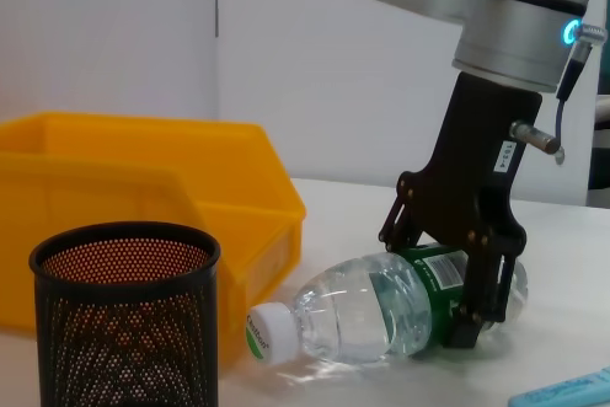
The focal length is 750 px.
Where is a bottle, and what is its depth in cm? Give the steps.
Location: (380, 305)
Opposite edges: (246, 331), (460, 291)
Apparent size = √((460 − 246)² + (331 − 291)²) = 218 px
Real size ≈ 12.6 cm
Depth = focal length × real size / apparent size = 750 × 12.6 / 218 = 43.3 cm
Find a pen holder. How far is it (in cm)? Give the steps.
Location: (126, 309)
Opposite edges: (37, 331), (215, 331)
Apparent size = 215 − 37 = 178 px
Real size ≈ 7.5 cm
Depth = focal length × real size / apparent size = 750 × 7.5 / 178 = 31.6 cm
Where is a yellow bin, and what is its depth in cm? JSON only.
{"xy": [20, 182], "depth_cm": 44.6}
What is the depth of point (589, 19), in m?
0.710
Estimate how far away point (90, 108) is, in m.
0.649
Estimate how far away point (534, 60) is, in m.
0.370
